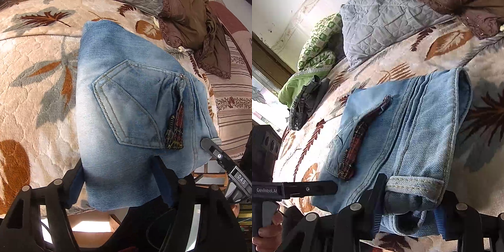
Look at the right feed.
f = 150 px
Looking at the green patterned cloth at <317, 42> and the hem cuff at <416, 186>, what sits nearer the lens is the hem cuff.
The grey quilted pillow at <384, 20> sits 432 mm from the camera.
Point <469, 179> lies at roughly 135 mm from the camera.
